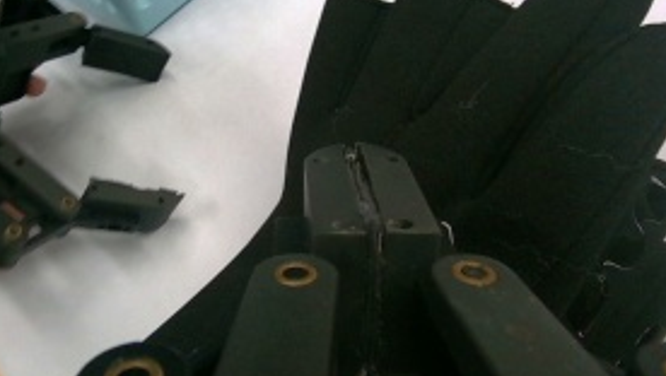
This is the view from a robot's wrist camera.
In this photo, does the point at (x=59, y=80) lie less than 20 centimeters from the point the shot was taken from? Return JSON.
Answer: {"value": false}
From the viewpoint of this shot, is the point at (x=170, y=268) under 40 centimeters away? Return JSON.
Answer: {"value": true}
How far back from the lens is the point at (x=42, y=68), in cm? Return JSON.
Answer: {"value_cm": 28.8}
Estimate the true distance between the point at (x=283, y=10) and the point at (x=199, y=73). (in cm) Return JSON.
Answer: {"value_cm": 6.0}
Say the depth of the point at (x=199, y=73). (in cm) Return JSON.
Answer: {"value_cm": 27.3}
What's the z-distance of the point at (x=20, y=314) from the camera, in cm? Return JSON.
Answer: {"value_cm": 22.0}
dist the point at (x=59, y=80) to the point at (x=42, y=68), in cm? Return JSON.
Answer: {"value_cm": 1.7}
